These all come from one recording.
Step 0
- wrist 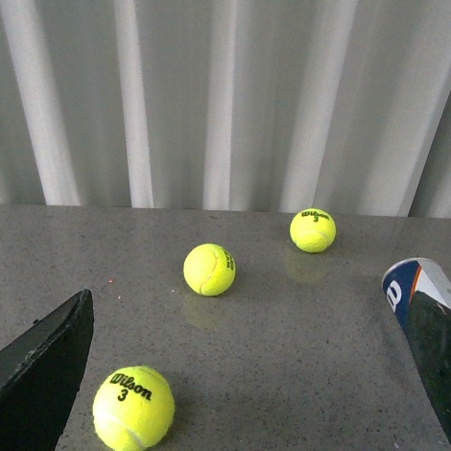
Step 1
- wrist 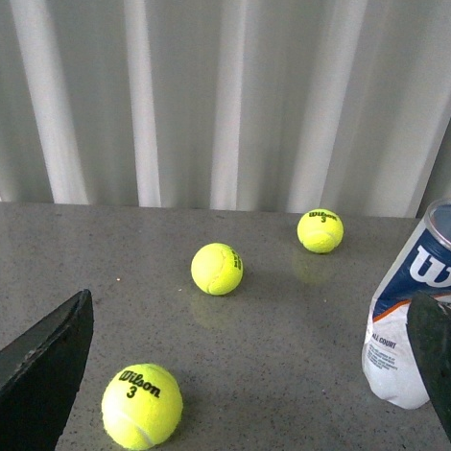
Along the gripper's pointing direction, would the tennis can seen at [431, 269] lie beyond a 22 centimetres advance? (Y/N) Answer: N
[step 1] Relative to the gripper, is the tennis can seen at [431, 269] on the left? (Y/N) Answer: N
